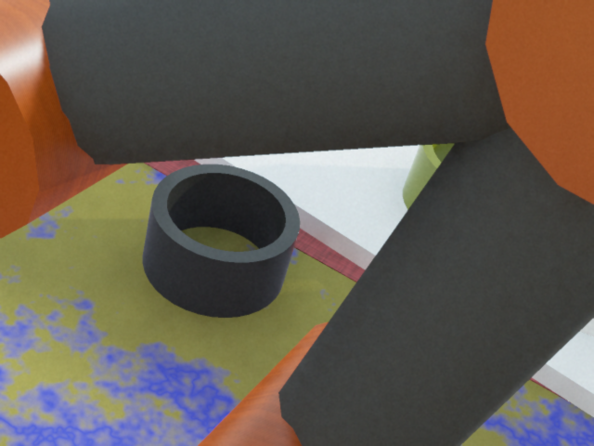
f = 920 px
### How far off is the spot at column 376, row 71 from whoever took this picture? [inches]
That's 9.3 inches.

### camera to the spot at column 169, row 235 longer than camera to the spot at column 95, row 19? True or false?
true

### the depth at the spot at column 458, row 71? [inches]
Close to 8.8 inches.

